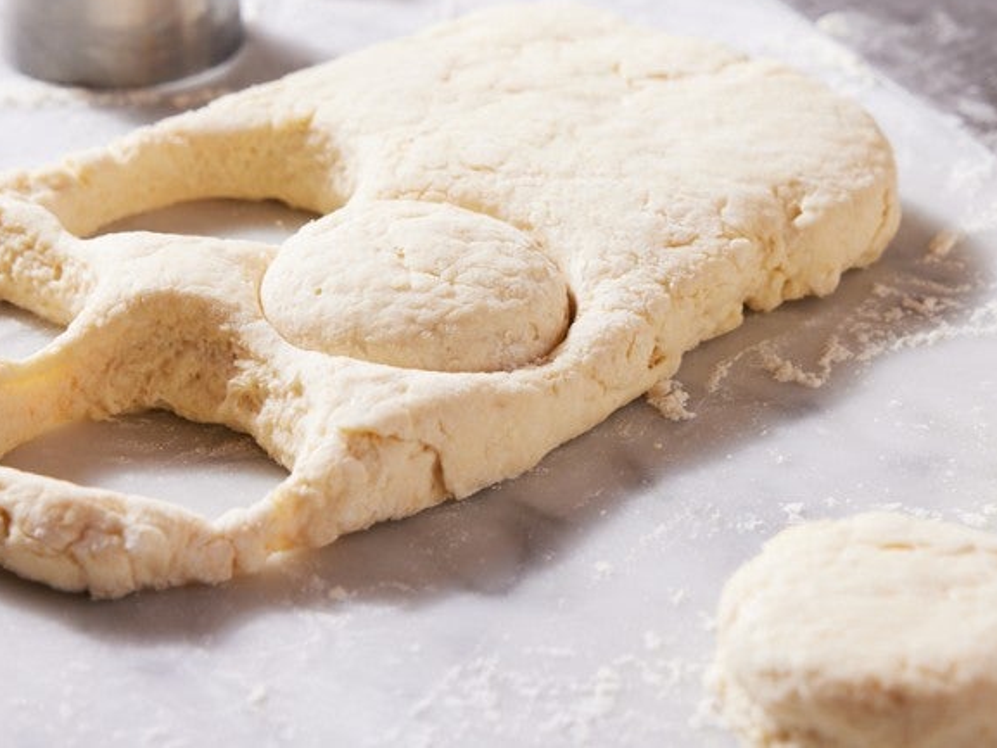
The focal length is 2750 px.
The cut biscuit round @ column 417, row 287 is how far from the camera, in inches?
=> The cut biscuit round @ column 417, row 287 sits about 21.7 inches away.
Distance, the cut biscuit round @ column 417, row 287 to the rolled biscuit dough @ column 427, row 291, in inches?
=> Around 0.1 inches, point to point.
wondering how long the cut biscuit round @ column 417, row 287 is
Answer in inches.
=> It's 2.4 inches long.
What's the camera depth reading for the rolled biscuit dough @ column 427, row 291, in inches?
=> Looks like 21.7 inches.
